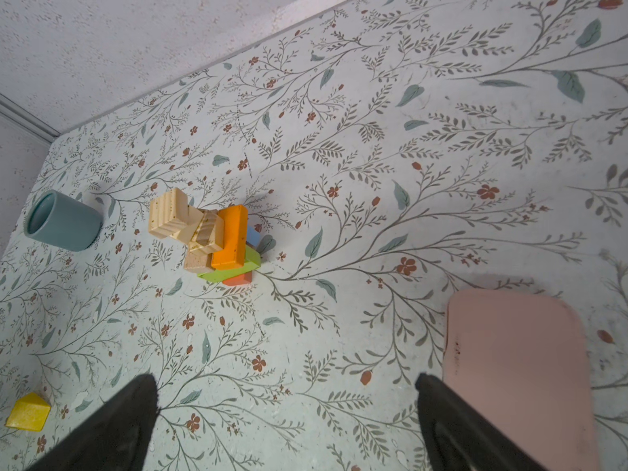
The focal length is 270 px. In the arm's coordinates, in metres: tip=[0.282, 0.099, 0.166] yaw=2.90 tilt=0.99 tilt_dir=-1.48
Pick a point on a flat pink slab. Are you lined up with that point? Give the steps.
Flat pink slab: pixel (520, 378)
Going straight down, the gripper lands at: (369, 382)
Error right in the picture ≈ 0.094 m
Error up in the picture ≈ 0.003 m
Picture right, in the arm's axes = (cos(yaw), sin(yaw)) = (cos(2.90), sin(2.90)) = (-0.971, 0.239)
Picture up, in the arm's axes = (-sin(yaw), cos(yaw)) = (-0.239, -0.971)
Move = error right * picture right + error up * picture up = 0.094 * (-0.971, 0.239) + 0.003 * (-0.239, -0.971) = (-0.092, 0.020) m
Target = tip + move = (0.282, 0.099) + (-0.092, 0.020) = (0.190, 0.119) m
Distance to move = sqrt((-0.092)^2 + 0.020^2) = 0.094 m
Lined up (within 0.02 m)? 0.094 >= 0.02, so no
